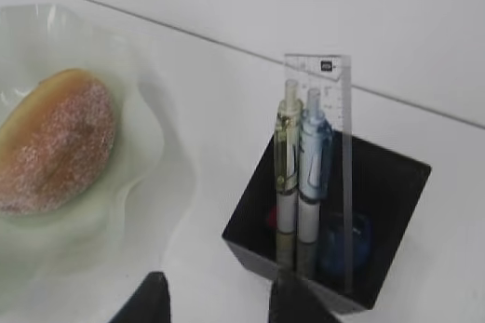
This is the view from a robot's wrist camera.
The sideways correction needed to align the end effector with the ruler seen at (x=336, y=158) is 6.2 cm right.
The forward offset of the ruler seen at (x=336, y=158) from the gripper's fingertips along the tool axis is 11.1 cm.
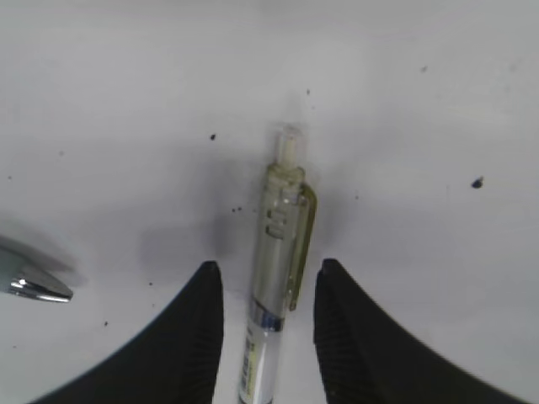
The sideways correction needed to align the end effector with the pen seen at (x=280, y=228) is 0.4 cm right.
